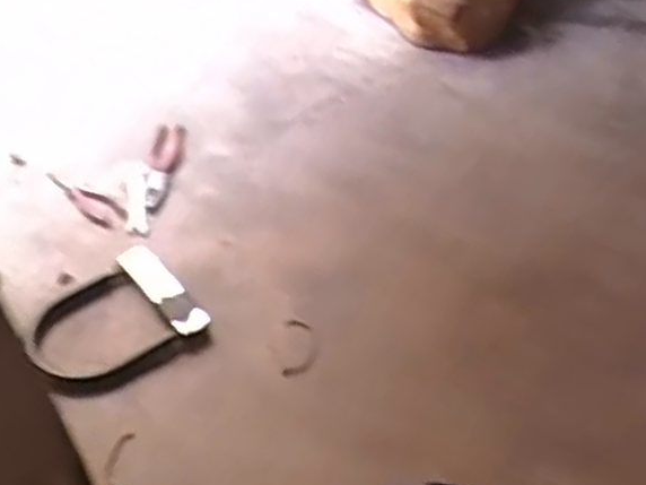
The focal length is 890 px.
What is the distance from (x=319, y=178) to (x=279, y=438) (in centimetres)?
54.2

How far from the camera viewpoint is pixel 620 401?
110.7cm

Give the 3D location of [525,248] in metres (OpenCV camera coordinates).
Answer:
(0.313, 0.009, 1.369)

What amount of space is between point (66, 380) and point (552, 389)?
60.5 centimetres

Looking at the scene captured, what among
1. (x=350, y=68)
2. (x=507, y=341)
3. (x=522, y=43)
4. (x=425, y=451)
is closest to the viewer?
(x=425, y=451)

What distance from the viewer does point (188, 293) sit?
4.040 ft

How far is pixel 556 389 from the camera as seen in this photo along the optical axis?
1.114 meters

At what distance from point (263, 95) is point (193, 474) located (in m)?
0.897

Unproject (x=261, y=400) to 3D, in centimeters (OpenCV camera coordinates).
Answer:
(-7.7, 19.9, 111.7)

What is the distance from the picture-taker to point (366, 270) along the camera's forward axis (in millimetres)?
1299

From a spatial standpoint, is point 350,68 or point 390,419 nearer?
point 390,419

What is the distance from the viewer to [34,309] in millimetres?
1230

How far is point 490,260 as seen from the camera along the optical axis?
131.1 cm

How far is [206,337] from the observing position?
45.96 inches

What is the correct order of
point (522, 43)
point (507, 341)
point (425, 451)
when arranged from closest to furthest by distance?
point (425, 451) < point (507, 341) < point (522, 43)

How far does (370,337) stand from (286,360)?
4.59 inches

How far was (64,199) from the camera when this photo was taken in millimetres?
1376

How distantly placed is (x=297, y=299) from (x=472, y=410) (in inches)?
11.44

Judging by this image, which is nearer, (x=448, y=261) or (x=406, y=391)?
(x=406, y=391)

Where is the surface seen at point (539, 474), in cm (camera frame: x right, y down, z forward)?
(25.3, 27.1, 103.2)

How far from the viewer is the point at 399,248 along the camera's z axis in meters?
1.389

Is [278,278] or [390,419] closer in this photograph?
[390,419]

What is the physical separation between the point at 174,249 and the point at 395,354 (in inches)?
14.83
